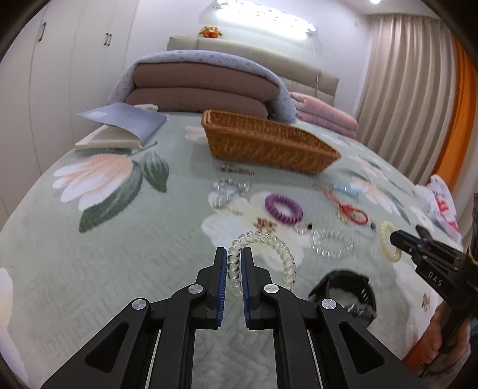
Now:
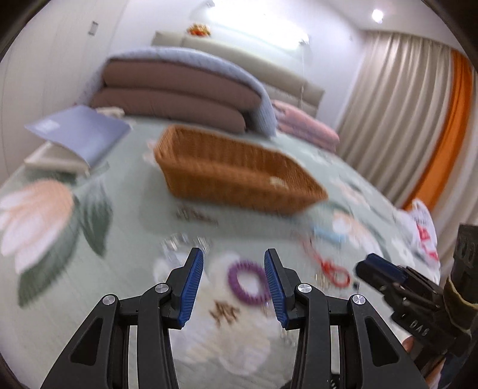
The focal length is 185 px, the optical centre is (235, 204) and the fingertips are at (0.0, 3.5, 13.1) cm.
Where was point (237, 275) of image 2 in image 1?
[273, 203]
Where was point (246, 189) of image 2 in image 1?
[275, 148]
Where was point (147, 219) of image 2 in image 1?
[197, 171]
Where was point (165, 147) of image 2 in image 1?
[208, 119]
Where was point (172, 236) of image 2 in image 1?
[220, 180]
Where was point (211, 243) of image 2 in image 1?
[250, 185]
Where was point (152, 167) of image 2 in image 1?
[194, 142]
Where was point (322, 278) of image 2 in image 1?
[342, 215]
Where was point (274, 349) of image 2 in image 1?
[307, 256]
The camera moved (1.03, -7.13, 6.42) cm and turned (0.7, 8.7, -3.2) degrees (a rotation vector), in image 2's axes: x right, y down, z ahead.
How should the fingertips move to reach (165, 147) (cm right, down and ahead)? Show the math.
In image 1: (208, 119)
Lens distortion: too large to triangulate
Depth ~ 23.6 cm
Right of the camera ~ -9.7 cm
Down from the camera ~ -7.9 cm
Offset = (right, down, depth) - fingertips = (-9.7, -7.9, 23.6) - (0.0, 3.5, 13.1) = (-9.7, -11.4, 10.5) cm
Between the fingers? no
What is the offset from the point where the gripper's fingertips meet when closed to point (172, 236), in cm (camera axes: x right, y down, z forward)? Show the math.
In image 1: (220, 180)
Lens distortion: small
Corrected for the turn = (220, 180) rotated by (-0.7, -8.7, 3.2) degrees = (193, 180)
Disparity in y = 180 - 236 = -56 px
Pixels from centre = 180 - 204 = -24 px
Depth = (focal length * move down - pixels from centre * move ahead) / disparity = (185 * (-7.13) - (-24) * 6.42) / (-56) = (-1319.05 - (-154.08)) / (-56) = -1164.97 / (-56) = 20.8 cm
Right of the camera ~ -7.5 cm
Down from the camera ~ 3.8 cm
Offset = (right, down, depth) - fingertips = (-7.5, 3.8, 20.8) - (0.0, 3.5, 13.1) = (-7.5, 0.3, 7.7) cm
Between the fingers? no
